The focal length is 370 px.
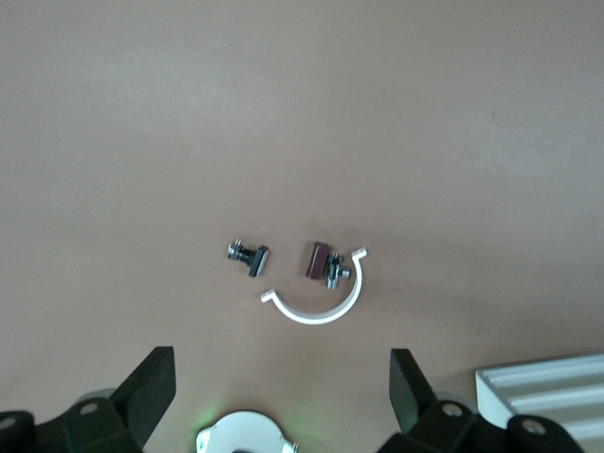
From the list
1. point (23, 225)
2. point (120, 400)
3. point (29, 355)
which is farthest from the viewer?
point (29, 355)

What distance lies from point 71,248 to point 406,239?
1.905 ft

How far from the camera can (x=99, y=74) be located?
570 millimetres

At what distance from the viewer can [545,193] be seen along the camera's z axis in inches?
24.58

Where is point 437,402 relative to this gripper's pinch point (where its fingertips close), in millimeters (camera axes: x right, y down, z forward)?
(51, -9, -52)

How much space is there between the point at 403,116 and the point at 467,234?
233 millimetres

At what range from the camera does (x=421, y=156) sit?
0.607 m

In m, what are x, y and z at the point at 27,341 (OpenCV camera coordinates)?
(-0.505, 0.202, 0.661)

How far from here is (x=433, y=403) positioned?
0.370ft

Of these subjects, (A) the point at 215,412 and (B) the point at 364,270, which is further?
(A) the point at 215,412

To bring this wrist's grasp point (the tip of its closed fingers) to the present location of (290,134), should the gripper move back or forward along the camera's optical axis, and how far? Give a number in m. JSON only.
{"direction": "forward", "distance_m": 0.431}

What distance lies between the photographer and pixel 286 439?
0.715 m

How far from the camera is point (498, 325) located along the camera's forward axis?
26.57 inches

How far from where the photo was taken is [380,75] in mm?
579

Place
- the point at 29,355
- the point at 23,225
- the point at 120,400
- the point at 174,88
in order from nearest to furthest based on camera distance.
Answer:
the point at 120,400 < the point at 174,88 < the point at 23,225 < the point at 29,355

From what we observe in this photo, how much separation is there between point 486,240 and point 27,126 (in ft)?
2.589

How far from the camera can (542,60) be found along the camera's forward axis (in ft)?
1.899

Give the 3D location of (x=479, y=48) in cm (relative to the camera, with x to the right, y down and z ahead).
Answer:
(27.7, -28.8, 57.3)

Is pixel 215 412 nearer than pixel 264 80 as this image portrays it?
No

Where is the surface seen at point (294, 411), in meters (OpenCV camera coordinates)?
(-0.019, 0.351, 0.704)

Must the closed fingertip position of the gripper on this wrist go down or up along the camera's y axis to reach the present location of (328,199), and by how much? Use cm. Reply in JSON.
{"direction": "up", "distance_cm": 11.5}

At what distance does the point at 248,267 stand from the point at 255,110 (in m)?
0.263

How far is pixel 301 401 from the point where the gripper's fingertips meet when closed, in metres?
0.597

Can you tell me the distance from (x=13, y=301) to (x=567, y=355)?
1.026m

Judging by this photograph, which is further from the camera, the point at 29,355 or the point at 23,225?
the point at 29,355

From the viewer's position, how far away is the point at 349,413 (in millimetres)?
707

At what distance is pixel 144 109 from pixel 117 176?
0.397 feet
